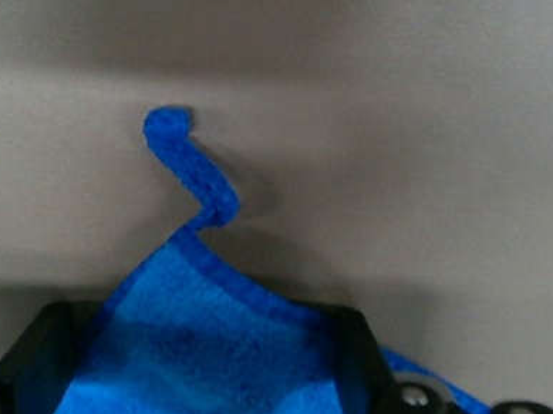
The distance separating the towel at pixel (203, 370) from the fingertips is 3.0 cm.
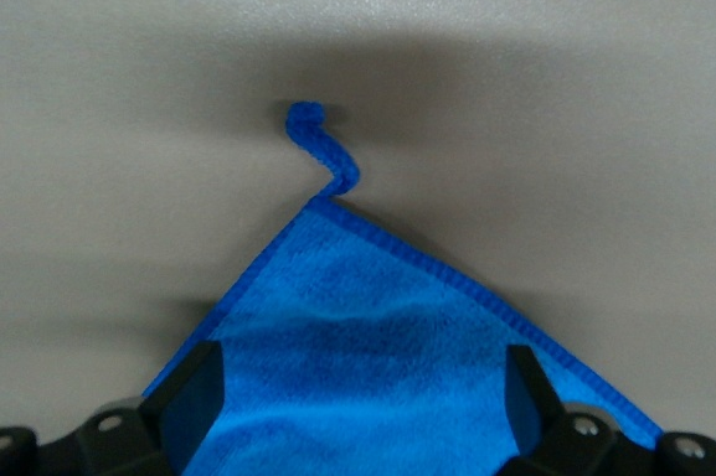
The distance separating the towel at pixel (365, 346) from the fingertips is 0.3 cm.
